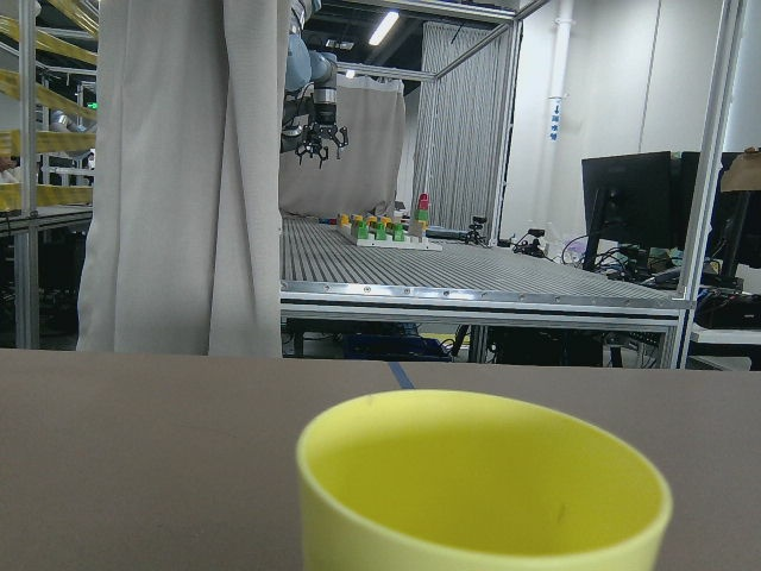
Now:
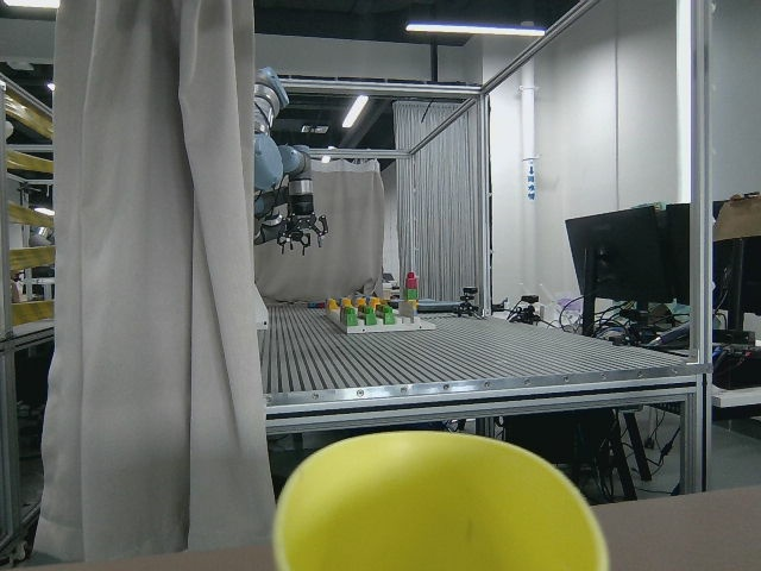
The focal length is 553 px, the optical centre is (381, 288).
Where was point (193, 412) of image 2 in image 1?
[215, 286]
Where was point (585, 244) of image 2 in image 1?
[598, 184]
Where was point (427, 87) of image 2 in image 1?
[460, 7]
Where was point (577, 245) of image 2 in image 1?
[590, 185]
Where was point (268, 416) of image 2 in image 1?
[282, 300]
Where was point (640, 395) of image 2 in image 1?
[624, 322]
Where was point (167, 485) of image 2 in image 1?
[187, 350]
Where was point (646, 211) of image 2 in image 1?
[662, 156]
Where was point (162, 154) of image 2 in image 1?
[202, 40]
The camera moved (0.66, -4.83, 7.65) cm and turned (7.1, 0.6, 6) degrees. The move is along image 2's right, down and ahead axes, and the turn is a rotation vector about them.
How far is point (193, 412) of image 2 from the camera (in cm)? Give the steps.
Match in image 1: (215, 286)
Lens distortion: small
Without the rotation = (215, 286) rotated by (-7.1, -0.6, -6) degrees = (211, 373)
Shift in y = 373 - 412 = -39 px
Pixels from centre = 373 - 288 = 85 px
Depth = (focal length * move down - pixels from centre * move ahead) / shift = (553 * (-4.83) - 85 * 7.65) / (-39) = (-2670.99 - 650.25) / (-39) = -3321.24 / (-39) = 85.2 cm
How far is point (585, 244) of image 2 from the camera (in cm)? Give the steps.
Match in image 1: (598, 184)
Lens distortion: small
Without the rotation = (598, 184) rotated by (-7.1, -0.6, -6) degrees = (579, 233)
Shift in y = 233 - 244 = -11 px
Pixels from centre = 233 - 288 = -55 px
Depth = (focal length * move down - pixels from centre * move ahead) / shift = (553 * (-4.83) - (-55) * 7.65) / (-11) = (-2670.99 - (-420.75)) / (-11) = -2250.24 / (-11) = 204.6 cm
